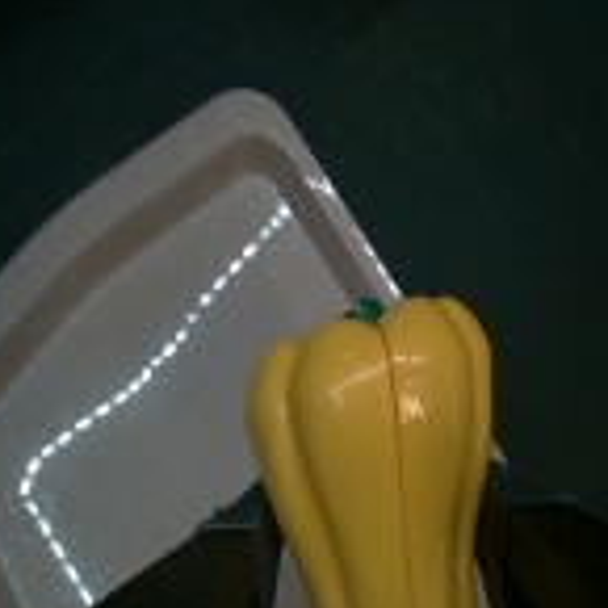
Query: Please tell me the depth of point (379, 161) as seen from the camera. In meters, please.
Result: About 0.233 m.
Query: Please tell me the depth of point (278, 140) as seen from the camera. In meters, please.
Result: About 0.222 m.
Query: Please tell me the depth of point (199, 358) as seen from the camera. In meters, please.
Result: About 0.215 m.
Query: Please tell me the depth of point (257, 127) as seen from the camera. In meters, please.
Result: About 0.222 m.
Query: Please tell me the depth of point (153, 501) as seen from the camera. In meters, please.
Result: About 0.206 m.
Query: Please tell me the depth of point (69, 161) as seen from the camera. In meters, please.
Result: About 0.234 m.
